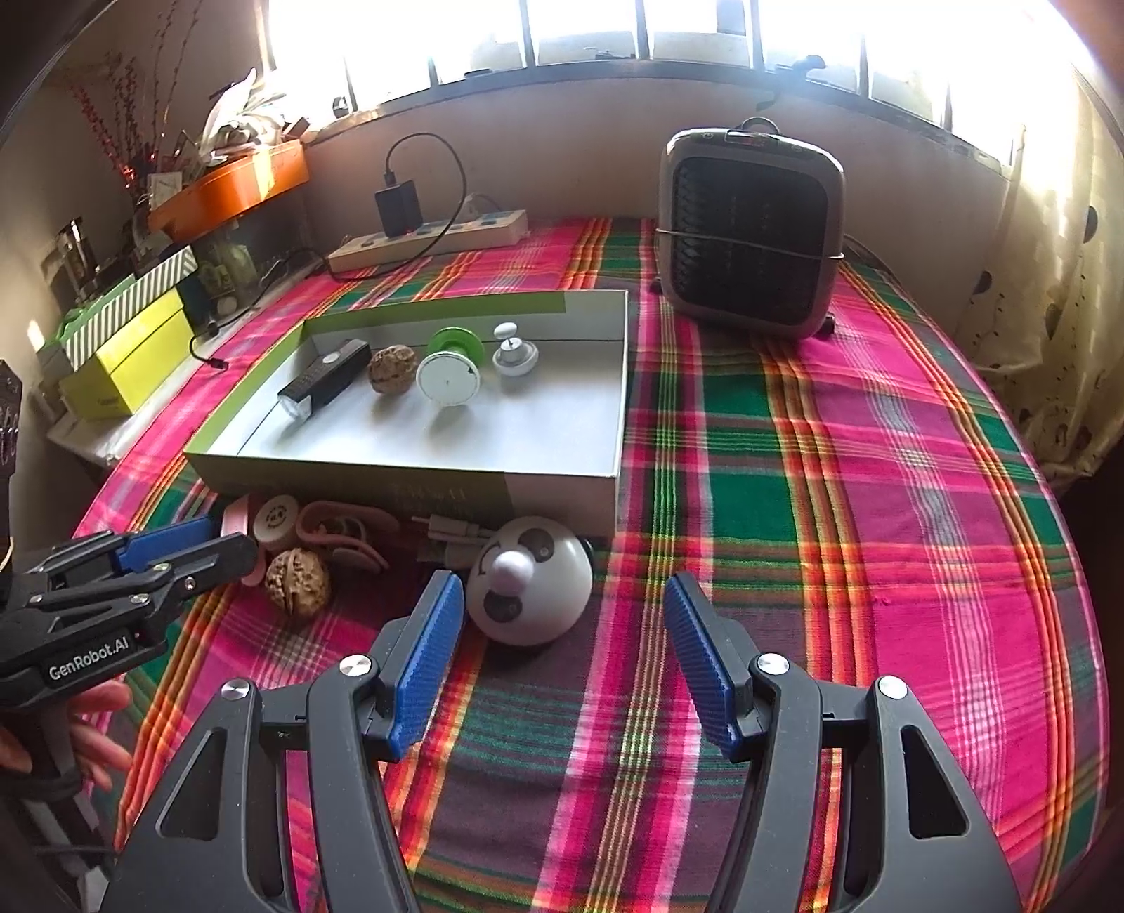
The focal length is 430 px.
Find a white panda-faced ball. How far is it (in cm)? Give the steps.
Location: (528, 588)
Edges: (500, 641), (561, 525)
Apparent size = sqrt((561 - 500)^2 + (641 - 525)^2) = 131 px
True size: about 4.4 cm
Depth = focal length * true size / apparent size = 430 * 4.4 / 131 = 14.4 cm
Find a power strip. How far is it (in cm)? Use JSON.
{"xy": [497, 230], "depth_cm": 40.8}
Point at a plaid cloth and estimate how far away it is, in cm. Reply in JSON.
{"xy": [852, 496], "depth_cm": 16.2}
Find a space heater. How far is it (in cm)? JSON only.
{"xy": [751, 201], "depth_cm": 19.2}
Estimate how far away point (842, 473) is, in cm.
17.1
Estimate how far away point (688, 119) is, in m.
0.363
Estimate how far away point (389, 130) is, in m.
0.426
